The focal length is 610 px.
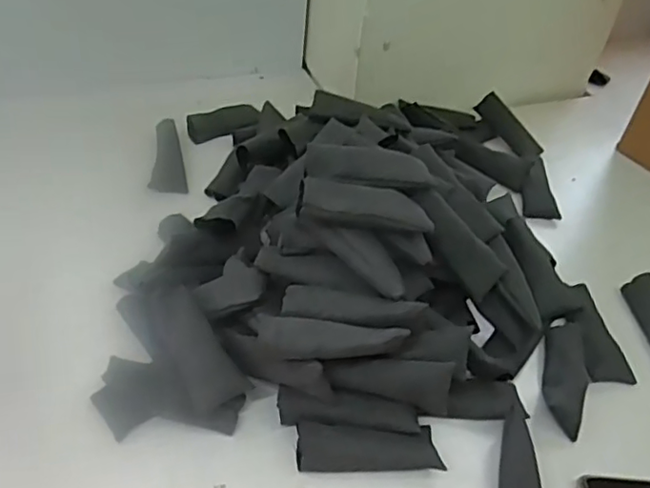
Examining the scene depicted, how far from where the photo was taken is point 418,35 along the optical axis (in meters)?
0.855

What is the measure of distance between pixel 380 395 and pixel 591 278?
292 mm

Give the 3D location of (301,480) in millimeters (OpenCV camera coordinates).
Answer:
(-17, 173, 445)

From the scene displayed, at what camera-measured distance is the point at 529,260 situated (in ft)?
1.940

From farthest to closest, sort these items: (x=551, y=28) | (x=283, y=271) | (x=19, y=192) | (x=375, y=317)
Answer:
(x=551, y=28) → (x=19, y=192) → (x=283, y=271) → (x=375, y=317)

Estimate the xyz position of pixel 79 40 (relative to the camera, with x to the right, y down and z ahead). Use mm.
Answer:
(-380, -315, 943)

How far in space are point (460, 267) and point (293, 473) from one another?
0.214 meters

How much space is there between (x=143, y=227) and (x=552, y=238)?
451mm

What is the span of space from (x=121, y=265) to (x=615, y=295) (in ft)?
1.603

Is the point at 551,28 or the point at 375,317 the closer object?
the point at 375,317

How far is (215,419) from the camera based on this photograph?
458 mm

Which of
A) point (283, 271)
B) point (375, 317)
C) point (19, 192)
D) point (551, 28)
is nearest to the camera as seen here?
point (375, 317)

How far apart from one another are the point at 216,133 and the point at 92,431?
1.338ft

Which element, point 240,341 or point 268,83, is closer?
point 240,341

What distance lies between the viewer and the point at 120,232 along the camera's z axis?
1.998 feet

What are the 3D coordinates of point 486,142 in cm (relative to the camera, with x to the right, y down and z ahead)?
(21.7, -13.6, 81.7)

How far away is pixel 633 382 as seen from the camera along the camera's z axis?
0.539 meters

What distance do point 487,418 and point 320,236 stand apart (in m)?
0.195

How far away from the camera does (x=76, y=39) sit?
0.943m

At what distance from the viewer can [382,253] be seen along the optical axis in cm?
45.8

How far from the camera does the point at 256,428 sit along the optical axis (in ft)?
1.535

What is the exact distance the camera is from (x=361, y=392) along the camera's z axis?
18.11 inches

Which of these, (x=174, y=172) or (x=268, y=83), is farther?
(x=268, y=83)
